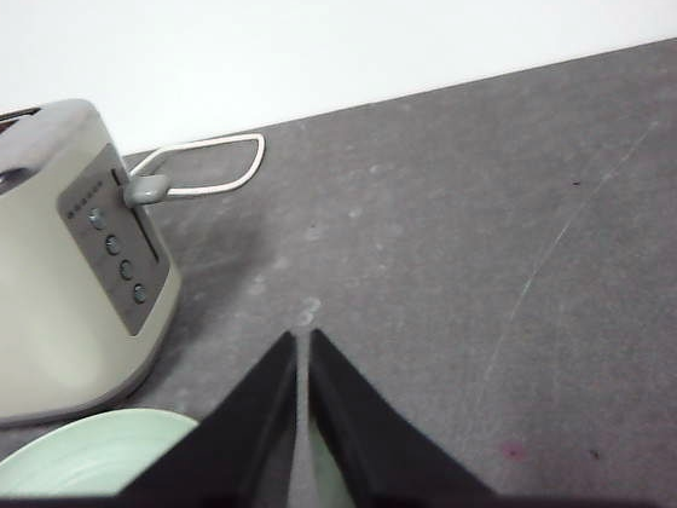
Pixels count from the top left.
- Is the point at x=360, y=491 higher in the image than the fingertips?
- Nope.
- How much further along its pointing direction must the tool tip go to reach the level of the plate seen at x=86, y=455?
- 16 cm or so.
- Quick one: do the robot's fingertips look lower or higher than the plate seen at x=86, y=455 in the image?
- The robot's fingertips are higher in the image.
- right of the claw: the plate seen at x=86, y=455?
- Nope.
